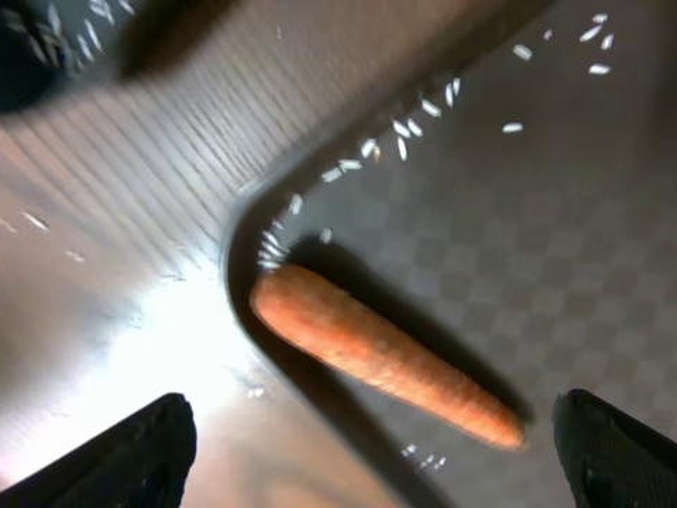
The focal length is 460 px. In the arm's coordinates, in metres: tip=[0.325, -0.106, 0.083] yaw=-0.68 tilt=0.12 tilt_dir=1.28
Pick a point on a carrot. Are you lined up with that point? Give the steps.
Carrot: at (312, 312)
Going straight down, the gripper lands at: (378, 260)
Offset right in the picture ~ -0.024 m
Offset up in the picture ~ -0.014 m
Picture right, in the arm's axes = (cos(yaw), sin(yaw)) = (cos(-0.68), sin(-0.68)) = (0.778, -0.629)
Picture up, in the arm's axes = (-sin(yaw), cos(yaw)) = (0.629, 0.778)
Move = offset right * picture right + offset up * picture up = -0.024 * (0.778, -0.629) + (-0.014) * (0.629, 0.778) = (-0.027, 0.004) m
New position = tip + move = (0.325, -0.106) + (-0.027, 0.004) = (0.298, -0.102) m
Length of the move = sqrt((-0.027)**2 + 0.004**2) = 0.027 m
Lined up (within 0.02 m)? 0.027 >= 0.02, so no
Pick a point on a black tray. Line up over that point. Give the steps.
Black tray: at (584, 249)
Going straight down, the gripper lands at: (378, 260)
Offset right in the picture ~ 0.079 m
Offset up in the picture ~ 0.007 m
Picture right, in the arm's axes = (cos(yaw), sin(yaw)) = (cos(-0.68), sin(-0.68)) = (0.778, -0.629)
Picture up, in the arm's axes = (-sin(yaw), cos(yaw)) = (0.629, 0.778)
Move = offset right * picture right + offset up * picture up = 0.079 * (0.778, -0.629) + 0.007 * (0.629, 0.778) = (0.066, -0.044) m
New position = tip + move = (0.325, -0.106) + (0.066, -0.044) = (0.391, -0.150) m
Length of the move = sqrt(0.066**2 + (-0.044)**2) = 0.079 m
Lined up to begin with (within 0.02 m)? 0.079 >= 0.02, so no
